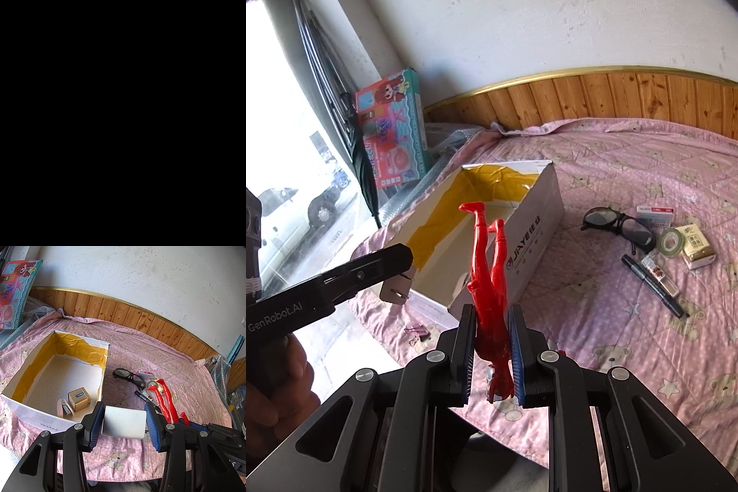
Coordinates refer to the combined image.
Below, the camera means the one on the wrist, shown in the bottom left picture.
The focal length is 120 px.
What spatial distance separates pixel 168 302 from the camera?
66.2 cm

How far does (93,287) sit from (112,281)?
131 mm

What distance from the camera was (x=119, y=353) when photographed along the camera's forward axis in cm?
61.1

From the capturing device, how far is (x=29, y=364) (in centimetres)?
25.2

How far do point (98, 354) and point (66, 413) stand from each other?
250mm

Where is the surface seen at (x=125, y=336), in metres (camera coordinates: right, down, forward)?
(0.013, -0.217, 0.766)

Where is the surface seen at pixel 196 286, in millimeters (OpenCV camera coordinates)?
(513, -596, 544)

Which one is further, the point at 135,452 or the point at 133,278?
the point at 133,278

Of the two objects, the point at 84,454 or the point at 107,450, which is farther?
the point at 107,450

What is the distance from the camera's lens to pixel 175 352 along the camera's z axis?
0.880 metres

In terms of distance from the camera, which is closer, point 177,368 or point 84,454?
point 84,454

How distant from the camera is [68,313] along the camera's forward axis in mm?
712

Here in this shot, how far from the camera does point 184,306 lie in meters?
0.659

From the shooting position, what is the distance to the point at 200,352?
0.885 m

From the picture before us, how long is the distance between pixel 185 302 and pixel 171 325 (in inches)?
8.54

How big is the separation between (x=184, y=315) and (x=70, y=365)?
0.813 m

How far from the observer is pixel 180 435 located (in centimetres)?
6.4

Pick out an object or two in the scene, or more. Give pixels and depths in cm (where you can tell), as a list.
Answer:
- white roll (124, 423): 10.1 cm
- toy box (12, 297)
- pink stapler (64, 409): 27.5 cm
- open white box (54, 422): 17.5 cm
- gold cube (79, 401): 28.4 cm
